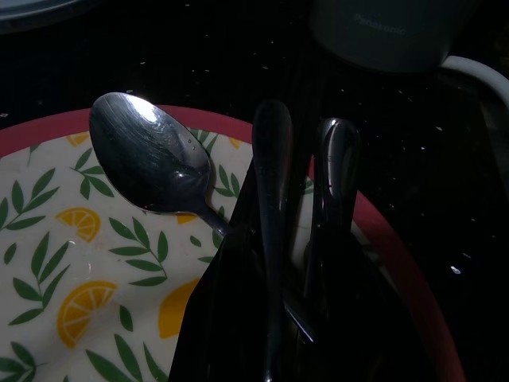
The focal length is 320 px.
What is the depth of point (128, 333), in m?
0.11
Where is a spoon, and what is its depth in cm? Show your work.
Pixel: (156, 163)
Endpoints: (91, 109), (217, 214)
Span in pixels = sqrt((217 - 91)^2 + (214 - 109)^2) = 164 px
Real span: about 7.4 cm
Depth = focal length * real span / span in pixels = 320 * 7.4 / 164 = 14.4 cm
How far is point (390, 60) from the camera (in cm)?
20.6
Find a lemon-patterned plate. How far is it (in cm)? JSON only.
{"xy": [99, 274], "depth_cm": 12.0}
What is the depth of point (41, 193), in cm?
13.3
